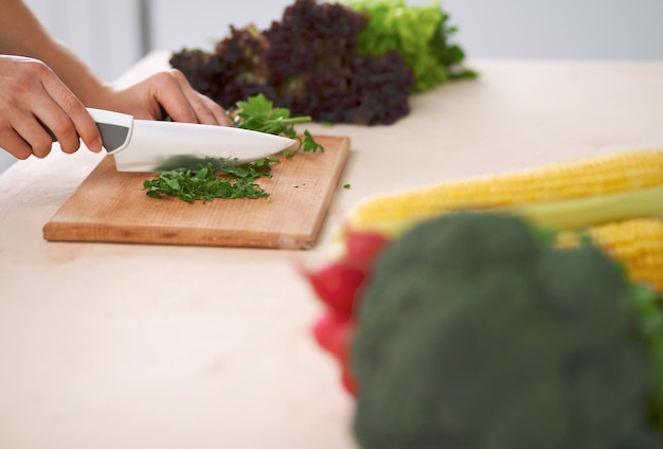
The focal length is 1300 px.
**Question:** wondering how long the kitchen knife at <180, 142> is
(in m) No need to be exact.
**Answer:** 0.3 metres, roughly.

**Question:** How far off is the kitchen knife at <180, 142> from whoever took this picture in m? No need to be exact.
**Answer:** 1.6 metres from the camera.

